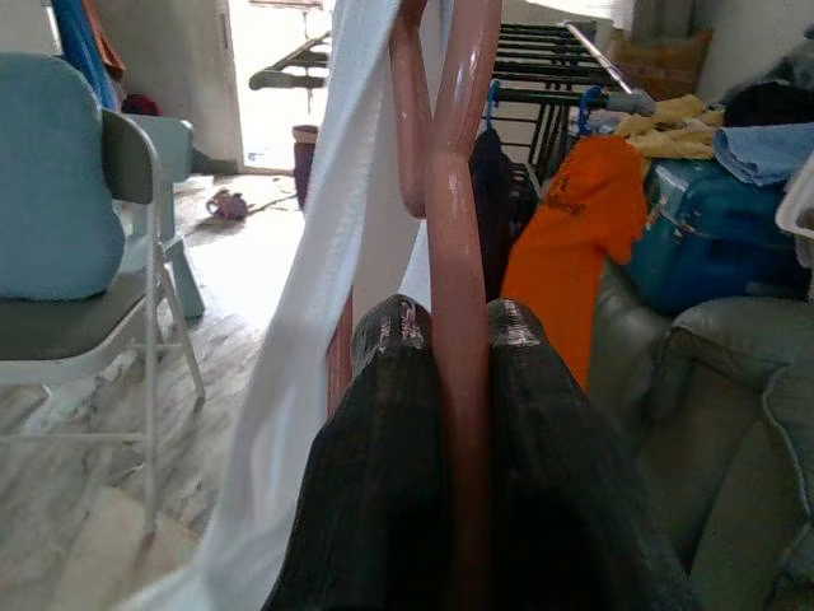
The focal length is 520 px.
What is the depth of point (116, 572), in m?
0.90
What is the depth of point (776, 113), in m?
0.97
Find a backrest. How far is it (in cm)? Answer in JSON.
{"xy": [60, 228], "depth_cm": 91.3}
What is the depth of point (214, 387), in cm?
134.3
